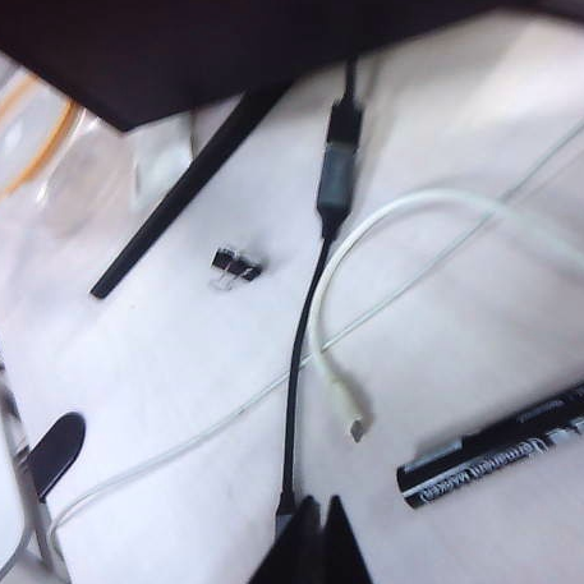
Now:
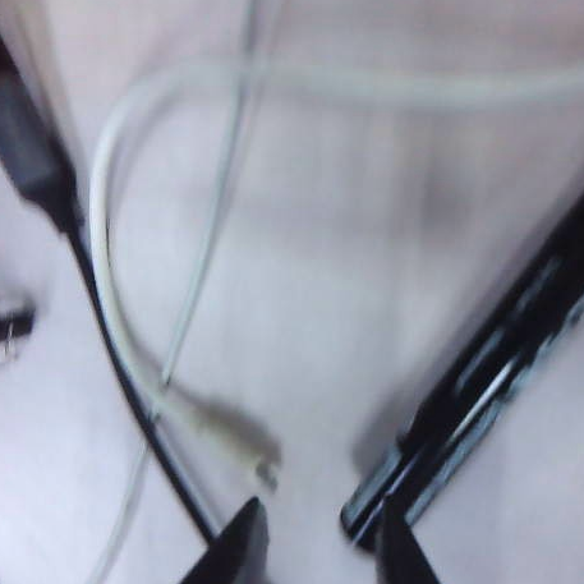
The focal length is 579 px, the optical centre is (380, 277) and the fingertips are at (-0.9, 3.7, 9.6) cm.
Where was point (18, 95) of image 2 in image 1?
[351, 158]
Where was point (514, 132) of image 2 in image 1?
out of view
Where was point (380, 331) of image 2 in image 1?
[479, 381]
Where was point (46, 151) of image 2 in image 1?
[345, 193]
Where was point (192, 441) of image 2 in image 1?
[318, 390]
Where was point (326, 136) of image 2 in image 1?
[512, 266]
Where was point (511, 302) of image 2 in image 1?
[571, 389]
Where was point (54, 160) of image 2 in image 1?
[345, 199]
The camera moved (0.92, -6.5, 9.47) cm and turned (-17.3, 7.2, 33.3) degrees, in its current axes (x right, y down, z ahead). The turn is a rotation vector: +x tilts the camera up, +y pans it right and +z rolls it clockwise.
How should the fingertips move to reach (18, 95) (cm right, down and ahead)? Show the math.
Same point in image 1: (351, 158)
Lens distortion: small
Corrected for the turn = (351, 158) rotated by (17.3, -7.2, -33.3) degrees = (150, 28)
Disparity in x = 150 - 18 = 132 px
Pixels from centre = 150 - 380 = -230 px
Depth = (focal length * move right - pixels from centre * move ahead) / disparity = (579 * 0.92 - (-230) * 9.47) / 132 = (532.68 - (-2178.1)) / 132 = 2710.78 / 132 = 20.5 cm
Right of the camera = (x - centre x) * depth / focal length = (18 - 380) * 20.5 / 579 = -12.8 cm
Down from the camera = (y - centre y) * depth / focal length = (95 - 277) * 20.5 / 579 = -6.4 cm
Offset = (right, down, depth) - fingertips = (-12.8, -6.4, 20.5) - (-0.9, 3.7, 9.6) = (-11.9, -10.1, 10.9) cm
Would closing now pinch that exact spot? no
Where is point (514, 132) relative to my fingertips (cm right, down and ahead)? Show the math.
Same point in image 1: out of view, so can't triangulate
Estimated depth ≈ 13.3 cm
Right of the camera = (x - centre x) * depth / focal length = (514 - 380) * 13.3 / 579 = 3.1 cm
Down from the camera = (y - centre y) * depth / focal length = (132 - 277) * 13.3 / 579 = -3.3 cm
Offset = (right, down, depth) - fingertips = (3.1, -3.3, 13.3) - (-0.9, 3.7, 9.6) = (4.0, -7.0, 3.7) cm
Would closing now pinch that exact spot? no
